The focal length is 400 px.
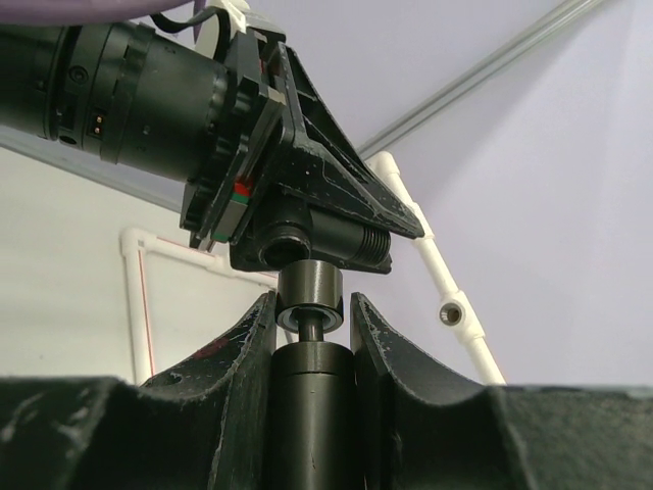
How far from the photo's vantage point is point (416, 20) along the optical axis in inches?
26.04

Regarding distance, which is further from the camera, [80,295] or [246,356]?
[80,295]

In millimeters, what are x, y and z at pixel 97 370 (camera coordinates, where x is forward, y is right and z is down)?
(488, -282, 150)

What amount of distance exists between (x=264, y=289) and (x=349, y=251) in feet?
2.386

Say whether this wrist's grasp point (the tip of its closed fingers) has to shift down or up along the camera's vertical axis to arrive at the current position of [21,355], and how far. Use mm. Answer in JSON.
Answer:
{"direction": "down", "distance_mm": 96}

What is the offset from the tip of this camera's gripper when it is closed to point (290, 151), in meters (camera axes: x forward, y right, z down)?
(-0.005, -0.009, -0.055)

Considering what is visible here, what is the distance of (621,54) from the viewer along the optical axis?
684mm

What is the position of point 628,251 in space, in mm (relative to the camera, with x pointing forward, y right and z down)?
(615, 469, 5)

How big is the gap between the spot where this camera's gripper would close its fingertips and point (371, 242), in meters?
0.046

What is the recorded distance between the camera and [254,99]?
0.142 metres

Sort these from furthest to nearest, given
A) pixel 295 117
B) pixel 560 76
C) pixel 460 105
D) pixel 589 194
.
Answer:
pixel 460 105
pixel 560 76
pixel 589 194
pixel 295 117

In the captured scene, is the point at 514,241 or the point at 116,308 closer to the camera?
the point at 116,308

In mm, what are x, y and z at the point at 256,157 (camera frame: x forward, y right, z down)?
(153, -27, -35)

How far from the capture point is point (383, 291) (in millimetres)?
817

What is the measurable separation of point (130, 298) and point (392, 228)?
50.4 cm

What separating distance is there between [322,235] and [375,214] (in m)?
0.025

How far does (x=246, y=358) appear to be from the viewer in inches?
3.41

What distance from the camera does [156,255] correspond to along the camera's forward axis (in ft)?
2.187

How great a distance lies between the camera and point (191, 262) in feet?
2.381

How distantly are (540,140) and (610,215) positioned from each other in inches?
7.10

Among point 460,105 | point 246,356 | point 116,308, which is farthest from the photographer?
point 460,105

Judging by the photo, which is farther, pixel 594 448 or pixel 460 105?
pixel 460 105

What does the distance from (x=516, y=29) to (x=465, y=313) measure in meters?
0.594

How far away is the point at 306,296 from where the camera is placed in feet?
0.417

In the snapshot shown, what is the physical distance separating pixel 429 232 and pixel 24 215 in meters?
0.538

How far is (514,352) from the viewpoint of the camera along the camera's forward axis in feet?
2.180

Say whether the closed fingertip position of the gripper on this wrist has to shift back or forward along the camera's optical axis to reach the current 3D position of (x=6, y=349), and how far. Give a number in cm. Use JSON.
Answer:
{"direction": "forward", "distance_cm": 27.1}
